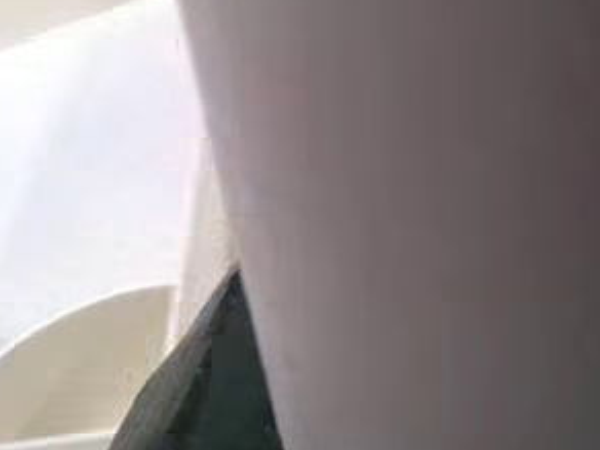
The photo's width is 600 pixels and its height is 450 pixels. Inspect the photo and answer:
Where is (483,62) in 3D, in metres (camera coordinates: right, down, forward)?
(0.010, -0.008, 0.042)

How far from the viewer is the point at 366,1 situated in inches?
1.70

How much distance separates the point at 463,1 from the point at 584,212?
1.4cm

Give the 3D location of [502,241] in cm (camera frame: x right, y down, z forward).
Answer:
(1.2, 0.1, 4.8)

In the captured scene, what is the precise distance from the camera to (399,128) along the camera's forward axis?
4.6 centimetres

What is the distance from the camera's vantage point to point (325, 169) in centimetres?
5.2

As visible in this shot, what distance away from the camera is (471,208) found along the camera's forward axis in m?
0.047

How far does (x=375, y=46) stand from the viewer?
4.4 cm

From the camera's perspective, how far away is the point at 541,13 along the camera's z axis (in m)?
0.040

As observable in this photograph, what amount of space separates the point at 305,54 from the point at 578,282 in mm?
21

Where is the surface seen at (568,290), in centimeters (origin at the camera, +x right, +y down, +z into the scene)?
(1.6, 0.4, 4.9)

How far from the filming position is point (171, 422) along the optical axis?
0.216 ft

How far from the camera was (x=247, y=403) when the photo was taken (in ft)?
0.217

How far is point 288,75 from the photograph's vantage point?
0.050 m
